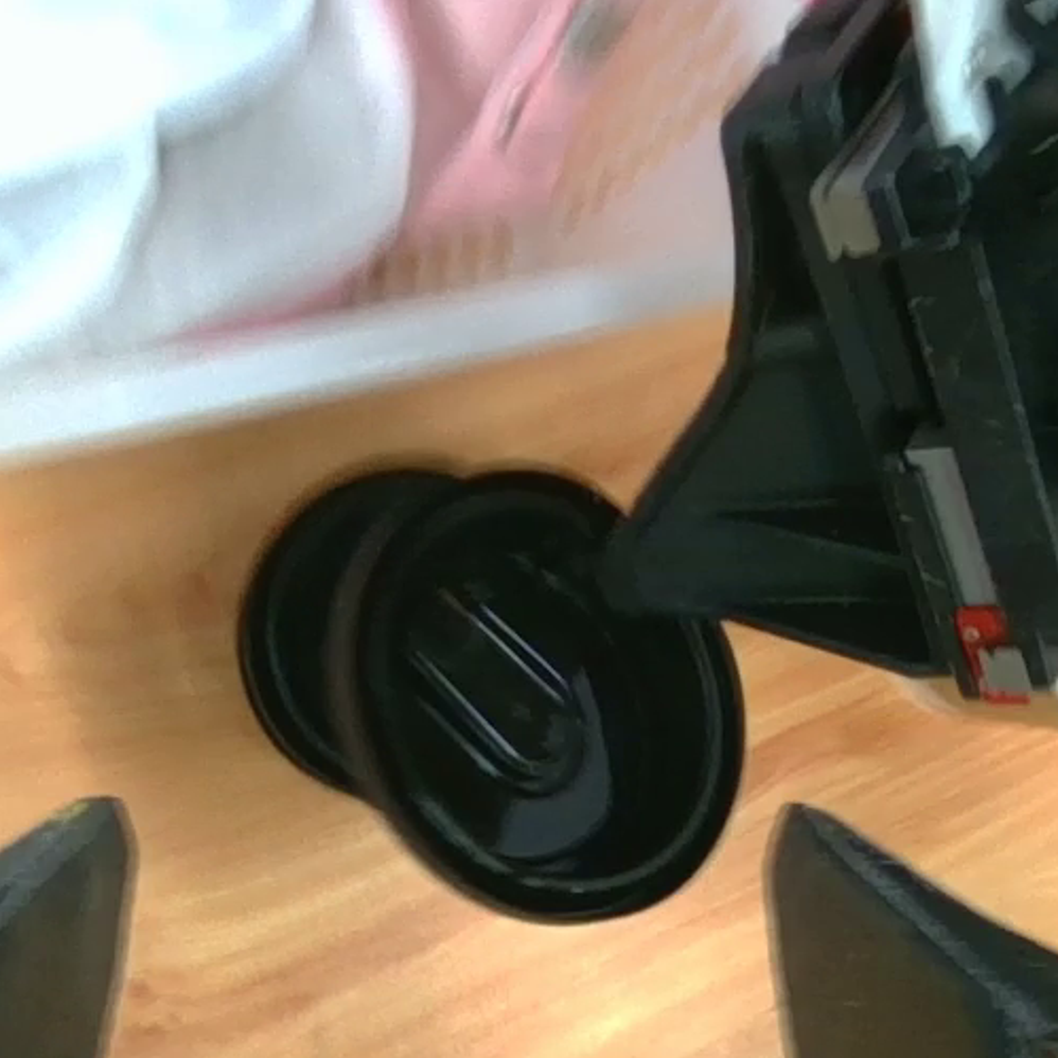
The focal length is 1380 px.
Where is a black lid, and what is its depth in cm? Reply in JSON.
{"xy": [539, 694], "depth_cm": 28.6}
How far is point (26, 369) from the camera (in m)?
0.30
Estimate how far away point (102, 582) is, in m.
0.37
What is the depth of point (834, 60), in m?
0.18
